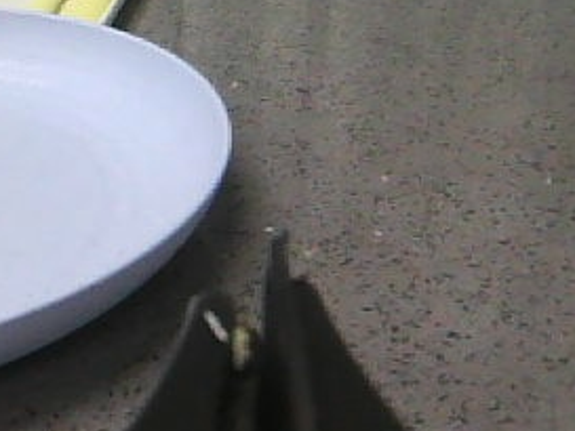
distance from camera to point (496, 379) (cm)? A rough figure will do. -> around 27 cm
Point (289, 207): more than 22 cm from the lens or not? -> yes
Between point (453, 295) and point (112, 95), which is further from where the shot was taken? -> point (112, 95)
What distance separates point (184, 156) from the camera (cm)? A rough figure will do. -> around 32 cm
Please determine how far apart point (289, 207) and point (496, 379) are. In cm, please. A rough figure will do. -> around 10 cm
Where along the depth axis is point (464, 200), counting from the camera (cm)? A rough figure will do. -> around 35 cm
